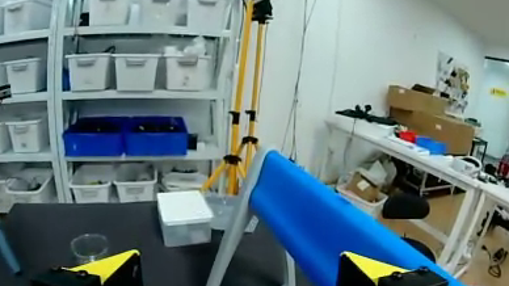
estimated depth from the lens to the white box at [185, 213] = 55.7 cm
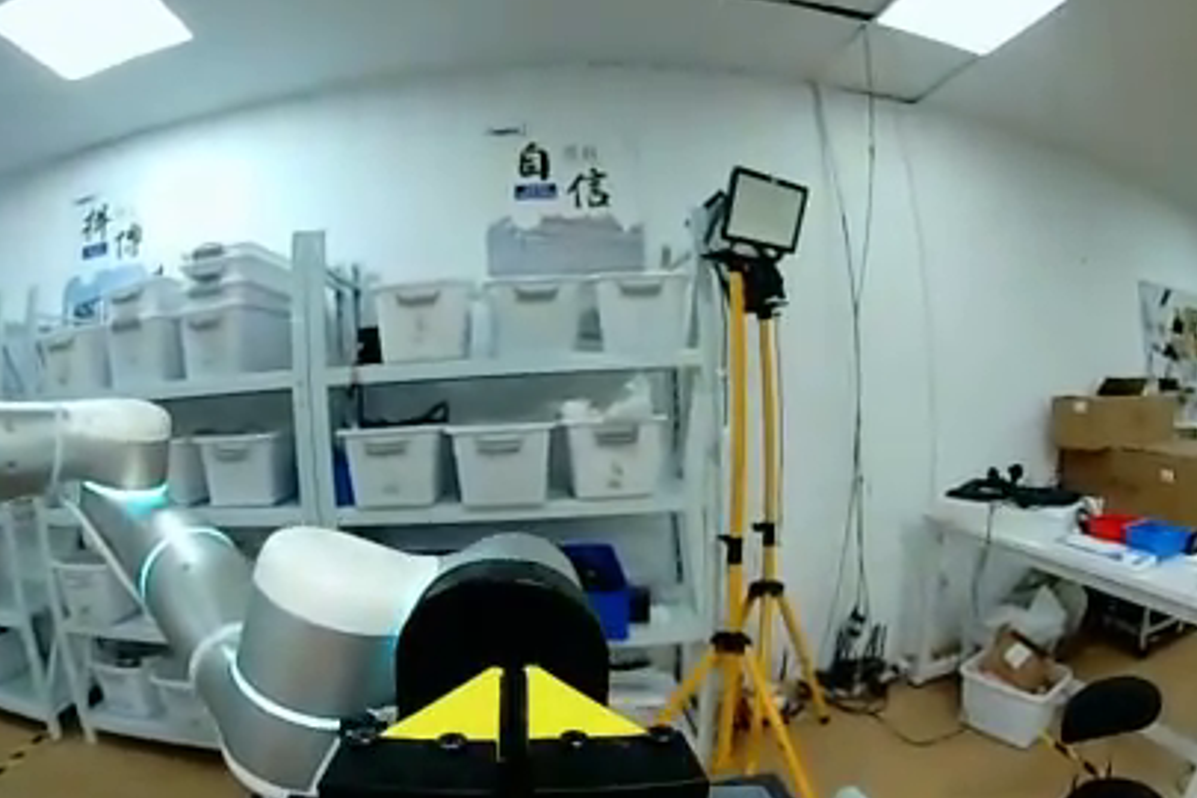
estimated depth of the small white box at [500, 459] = 170.2 cm
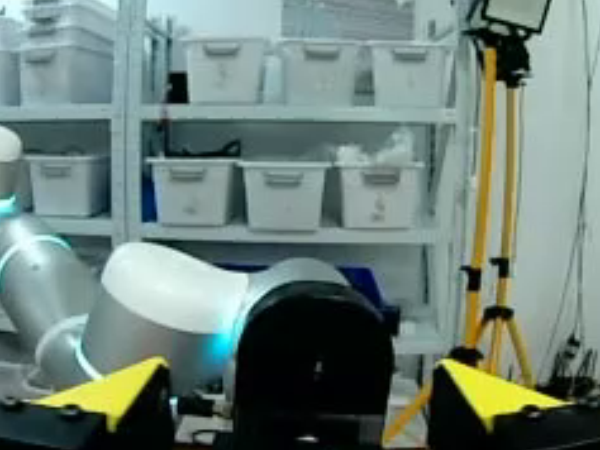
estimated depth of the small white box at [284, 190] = 173.6 cm
